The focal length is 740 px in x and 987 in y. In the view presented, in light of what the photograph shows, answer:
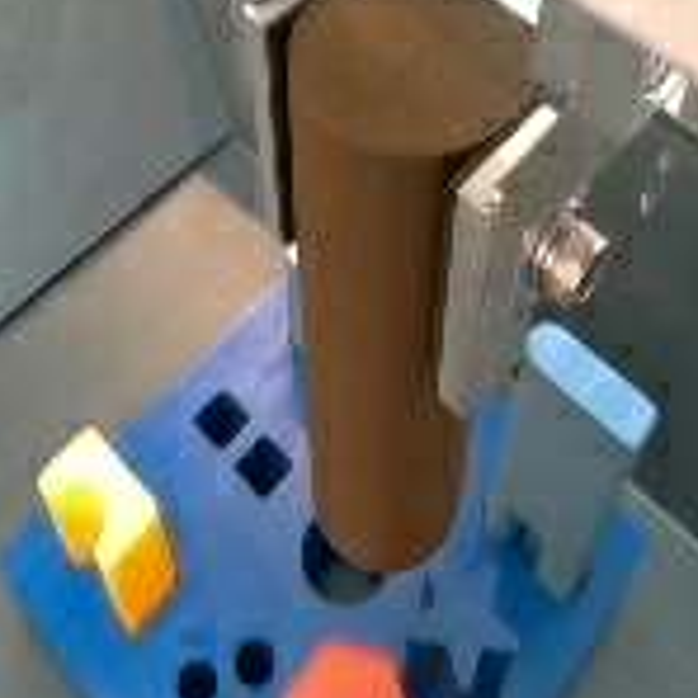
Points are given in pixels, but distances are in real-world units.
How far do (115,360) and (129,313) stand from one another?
31 mm

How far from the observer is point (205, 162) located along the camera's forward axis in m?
0.57

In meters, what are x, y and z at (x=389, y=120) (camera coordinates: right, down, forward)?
(0.006, -0.026, 0.115)

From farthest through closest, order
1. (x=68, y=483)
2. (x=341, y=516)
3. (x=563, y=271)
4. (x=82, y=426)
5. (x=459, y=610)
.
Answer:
(x=82, y=426) → (x=68, y=483) → (x=459, y=610) → (x=341, y=516) → (x=563, y=271)

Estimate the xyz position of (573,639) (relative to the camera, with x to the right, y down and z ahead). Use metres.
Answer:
(0.105, 0.102, 0.337)

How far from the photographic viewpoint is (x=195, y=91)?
566mm

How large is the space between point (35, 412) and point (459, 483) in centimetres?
35.1

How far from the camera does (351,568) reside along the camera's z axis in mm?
399

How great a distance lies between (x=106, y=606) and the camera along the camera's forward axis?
33.9cm

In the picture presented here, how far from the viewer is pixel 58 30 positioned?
1.689ft

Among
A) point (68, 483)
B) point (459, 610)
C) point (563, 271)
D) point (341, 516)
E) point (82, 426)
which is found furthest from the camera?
point (82, 426)

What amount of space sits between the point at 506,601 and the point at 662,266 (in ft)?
0.50

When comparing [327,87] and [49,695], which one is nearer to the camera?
[327,87]

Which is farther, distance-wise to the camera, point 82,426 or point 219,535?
point 82,426

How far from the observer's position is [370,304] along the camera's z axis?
0.426 feet

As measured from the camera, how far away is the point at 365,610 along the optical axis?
0.34 meters

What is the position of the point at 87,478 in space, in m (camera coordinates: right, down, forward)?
(-0.112, 0.042, 0.313)

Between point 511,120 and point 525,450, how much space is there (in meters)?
0.21

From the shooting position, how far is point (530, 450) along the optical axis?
0.31 meters

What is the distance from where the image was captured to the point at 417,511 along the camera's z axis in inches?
6.63

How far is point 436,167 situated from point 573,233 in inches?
0.85

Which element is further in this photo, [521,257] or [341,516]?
[341,516]
